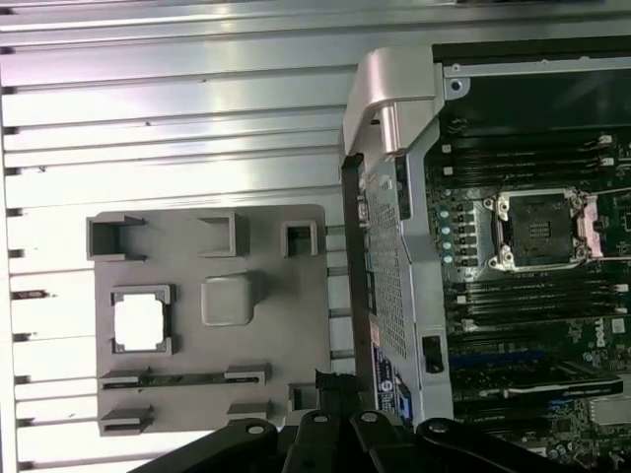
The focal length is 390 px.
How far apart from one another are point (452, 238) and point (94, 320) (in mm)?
346

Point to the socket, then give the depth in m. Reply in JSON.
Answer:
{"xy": [540, 231], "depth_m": 0.361}

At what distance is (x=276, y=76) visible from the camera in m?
0.383

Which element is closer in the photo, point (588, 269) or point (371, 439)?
point (371, 439)

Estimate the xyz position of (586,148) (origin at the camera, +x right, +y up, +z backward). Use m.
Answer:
(0.256, 0.089, -0.364)

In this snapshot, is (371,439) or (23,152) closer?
(371,439)

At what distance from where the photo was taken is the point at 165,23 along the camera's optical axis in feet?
1.258

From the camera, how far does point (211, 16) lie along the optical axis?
1.263 feet

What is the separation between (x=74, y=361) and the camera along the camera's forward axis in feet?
1.205

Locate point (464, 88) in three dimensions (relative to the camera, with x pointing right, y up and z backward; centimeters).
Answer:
(8.4, 8.6, -21.6)

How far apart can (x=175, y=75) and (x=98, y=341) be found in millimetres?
265

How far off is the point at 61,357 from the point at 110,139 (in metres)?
0.214

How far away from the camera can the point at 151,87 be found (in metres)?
0.380

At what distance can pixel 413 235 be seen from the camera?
0.223 metres

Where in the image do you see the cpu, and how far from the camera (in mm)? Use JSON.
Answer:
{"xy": [138, 322], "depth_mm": 349}

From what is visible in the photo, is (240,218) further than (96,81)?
No

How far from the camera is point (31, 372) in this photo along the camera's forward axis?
1.201 feet

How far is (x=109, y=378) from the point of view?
13.30 inches

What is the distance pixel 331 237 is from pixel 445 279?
0.112 metres
